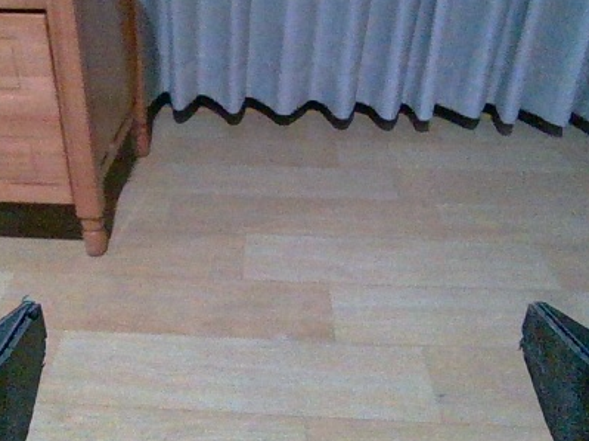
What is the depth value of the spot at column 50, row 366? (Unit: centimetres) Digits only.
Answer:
75.9
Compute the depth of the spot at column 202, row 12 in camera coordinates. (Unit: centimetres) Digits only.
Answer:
114.7
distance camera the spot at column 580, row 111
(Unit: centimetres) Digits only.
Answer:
125.3
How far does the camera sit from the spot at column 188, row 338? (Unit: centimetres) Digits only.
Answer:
82.6
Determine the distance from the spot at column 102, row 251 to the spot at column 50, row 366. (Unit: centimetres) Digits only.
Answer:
24.2
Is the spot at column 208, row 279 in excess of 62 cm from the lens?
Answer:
Yep.
